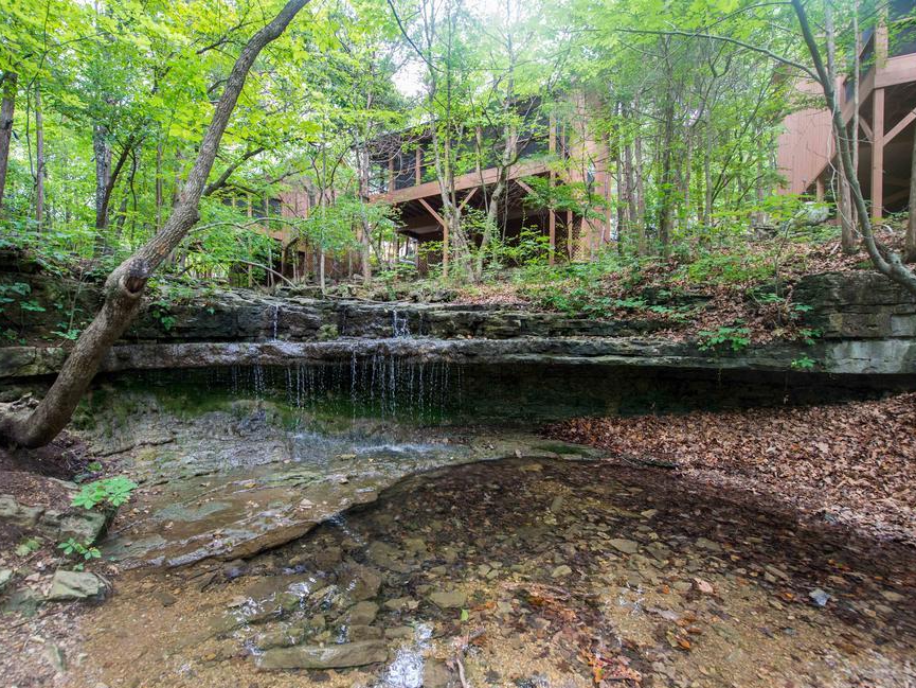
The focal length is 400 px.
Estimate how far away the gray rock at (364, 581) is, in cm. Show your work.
Opposite edges: (341, 580), (383, 580)
Physical size: about 30.8 cm
Apparent size = 383 - 341 = 42 px
Distance from the camera = focal length * physical size / apparent size = 400 * 30.8 / 42 = 293.3 cm
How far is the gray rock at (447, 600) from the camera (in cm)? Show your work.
Opposite edges: (428, 599), (467, 599)
Physical size: about 27.1 cm
Apparent size = 467 - 428 = 39 px
Distance from the camera = focal length * physical size / apparent size = 400 * 27.1 / 39 = 277.9 cm
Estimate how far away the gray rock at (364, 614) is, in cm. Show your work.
Opposite edges: (346, 613), (377, 613)
Physical size: about 20.4 cm
Apparent size = 377 - 346 = 31 px
Distance from the camera = focal length * physical size / apparent size = 400 * 20.4 / 31 = 263.2 cm
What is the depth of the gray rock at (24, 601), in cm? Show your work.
Opposite edges: (0, 602), (43, 602)
Physical size: about 25.0 cm
Apparent size = 43 - 0 = 43 px
Distance from the camera = focal length * physical size / apparent size = 400 * 25.0 / 43 = 232.6 cm
